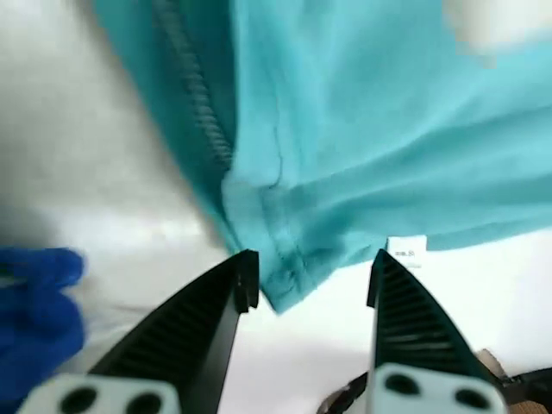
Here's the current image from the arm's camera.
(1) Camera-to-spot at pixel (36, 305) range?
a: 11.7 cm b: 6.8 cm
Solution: a
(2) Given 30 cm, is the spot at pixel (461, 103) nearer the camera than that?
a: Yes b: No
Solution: a
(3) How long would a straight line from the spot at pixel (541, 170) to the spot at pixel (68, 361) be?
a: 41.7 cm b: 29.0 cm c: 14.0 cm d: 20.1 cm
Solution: d
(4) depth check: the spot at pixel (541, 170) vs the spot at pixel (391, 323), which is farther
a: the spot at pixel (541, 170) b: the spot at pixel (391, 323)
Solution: a
